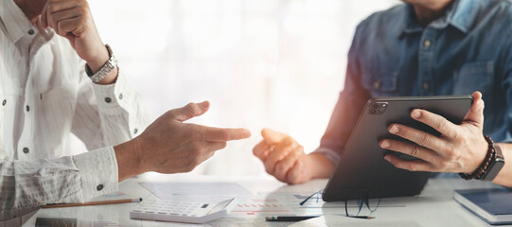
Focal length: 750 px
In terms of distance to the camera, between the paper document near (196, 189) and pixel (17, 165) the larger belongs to the paper document near (196, 189).
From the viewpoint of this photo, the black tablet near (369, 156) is one hundred fourteen centimetres away.
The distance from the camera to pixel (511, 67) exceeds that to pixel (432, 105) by thirty-one centimetres.
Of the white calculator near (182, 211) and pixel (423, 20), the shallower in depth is the white calculator near (182, 211).
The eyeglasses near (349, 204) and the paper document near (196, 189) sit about twenty-six centimetres from each other.
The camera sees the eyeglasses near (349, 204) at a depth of one hundred seventeen centimetres.
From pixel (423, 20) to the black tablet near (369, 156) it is forty-nine centimetres.
